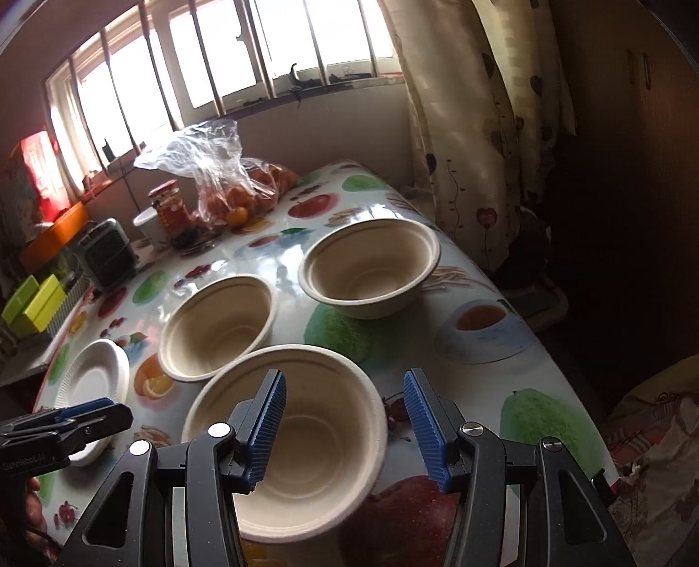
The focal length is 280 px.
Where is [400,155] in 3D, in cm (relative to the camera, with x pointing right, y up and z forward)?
(14.5, 36.5, 73.7)

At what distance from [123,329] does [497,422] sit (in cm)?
48.9

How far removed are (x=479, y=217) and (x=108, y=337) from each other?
698 mm

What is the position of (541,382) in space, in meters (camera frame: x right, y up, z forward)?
(0.150, -0.073, 0.172)

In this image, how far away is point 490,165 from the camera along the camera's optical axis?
441mm

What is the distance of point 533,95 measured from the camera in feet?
1.690

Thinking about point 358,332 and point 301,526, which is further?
point 358,332

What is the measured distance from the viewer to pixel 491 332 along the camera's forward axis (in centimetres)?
21.7

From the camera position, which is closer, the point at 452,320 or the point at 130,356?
the point at 452,320

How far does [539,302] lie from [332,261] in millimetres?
624

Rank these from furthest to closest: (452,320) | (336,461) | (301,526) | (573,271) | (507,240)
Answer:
(573,271)
(507,240)
(452,320)
(336,461)
(301,526)

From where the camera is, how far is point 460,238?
529 mm

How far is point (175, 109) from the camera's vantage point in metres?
0.572

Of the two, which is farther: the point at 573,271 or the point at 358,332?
the point at 573,271

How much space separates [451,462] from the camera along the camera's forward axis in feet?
0.215

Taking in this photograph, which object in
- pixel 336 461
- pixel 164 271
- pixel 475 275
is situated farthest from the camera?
pixel 164 271

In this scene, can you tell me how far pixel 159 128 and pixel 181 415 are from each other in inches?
30.53

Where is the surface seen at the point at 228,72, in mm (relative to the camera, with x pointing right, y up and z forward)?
(-331, 600, 573)

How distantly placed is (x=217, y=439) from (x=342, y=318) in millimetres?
208

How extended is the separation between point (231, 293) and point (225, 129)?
436 millimetres

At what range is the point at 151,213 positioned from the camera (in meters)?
0.482

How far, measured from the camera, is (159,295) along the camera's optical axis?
380mm

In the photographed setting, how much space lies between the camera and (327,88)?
0.608 meters
